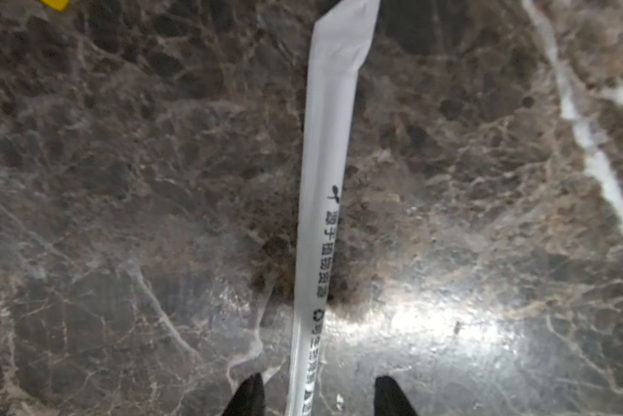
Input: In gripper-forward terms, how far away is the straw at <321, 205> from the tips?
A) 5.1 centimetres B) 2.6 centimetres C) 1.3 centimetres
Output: B)
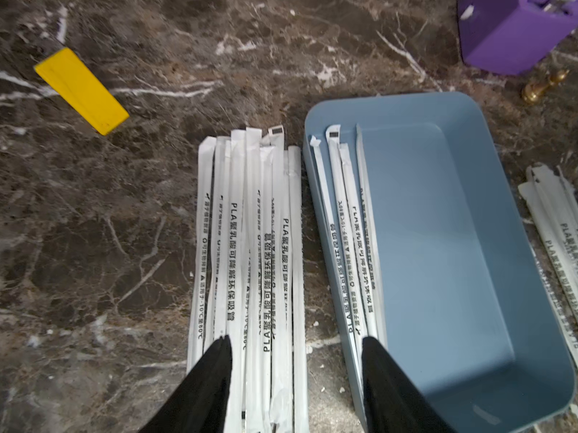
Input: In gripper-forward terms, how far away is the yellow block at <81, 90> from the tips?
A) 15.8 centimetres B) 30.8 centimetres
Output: A)
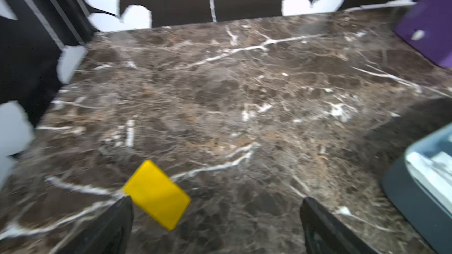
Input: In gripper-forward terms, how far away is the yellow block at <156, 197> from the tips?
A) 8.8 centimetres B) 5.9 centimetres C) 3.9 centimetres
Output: C)
